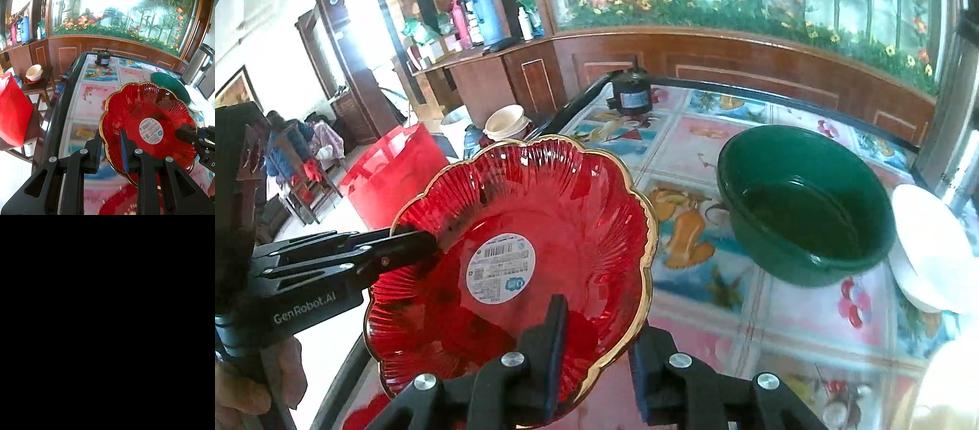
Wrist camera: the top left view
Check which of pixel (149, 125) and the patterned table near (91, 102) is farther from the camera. the patterned table near (91, 102)
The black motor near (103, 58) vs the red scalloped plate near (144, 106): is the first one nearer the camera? no
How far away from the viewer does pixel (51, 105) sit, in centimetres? 24.7 cm
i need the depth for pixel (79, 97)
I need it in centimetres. 28.0 cm
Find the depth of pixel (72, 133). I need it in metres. 0.211 m
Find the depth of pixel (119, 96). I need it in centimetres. 14.0 cm
